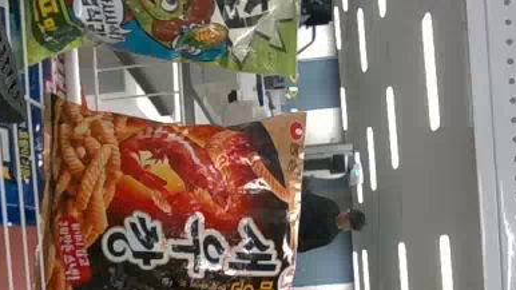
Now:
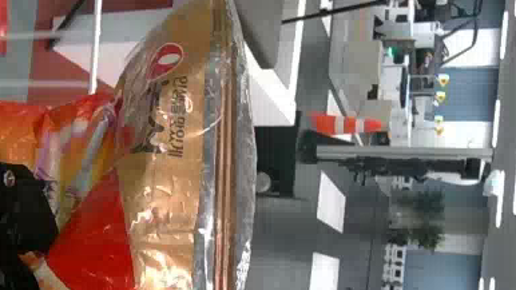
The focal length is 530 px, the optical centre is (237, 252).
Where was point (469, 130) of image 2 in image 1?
[323, 119]
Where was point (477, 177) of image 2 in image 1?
[343, 170]
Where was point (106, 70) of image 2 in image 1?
hidden
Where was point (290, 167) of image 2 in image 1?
hidden
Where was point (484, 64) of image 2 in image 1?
[327, 60]
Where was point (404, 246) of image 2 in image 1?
hidden
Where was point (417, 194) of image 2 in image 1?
hidden
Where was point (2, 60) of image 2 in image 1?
out of view
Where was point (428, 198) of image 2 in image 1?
hidden
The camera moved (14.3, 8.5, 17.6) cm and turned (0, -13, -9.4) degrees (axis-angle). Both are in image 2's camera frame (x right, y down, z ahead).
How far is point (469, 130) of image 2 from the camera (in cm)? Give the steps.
In image 1: (323, 119)
Lens distortion: small
Without the rotation = (323, 119) rotated by (0, 13, 9.4) degrees = (476, 137)
Disparity in x = 476 - 469 = 7 px, too small to triangulate
Estimated depth: about 677.3 cm
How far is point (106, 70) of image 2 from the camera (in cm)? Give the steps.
In image 1: hidden, so can't triangulate
Estimated depth: about 183.0 cm
